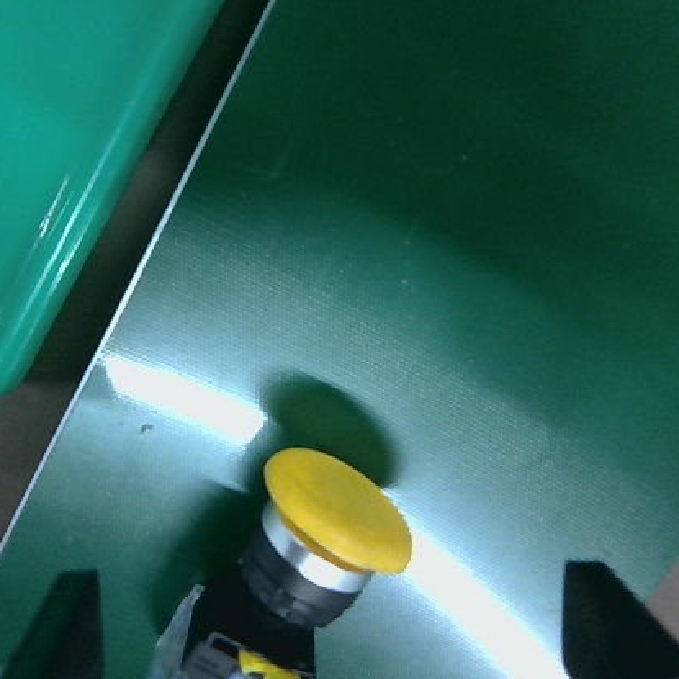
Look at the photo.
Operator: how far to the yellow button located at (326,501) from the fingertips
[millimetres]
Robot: 18 mm.
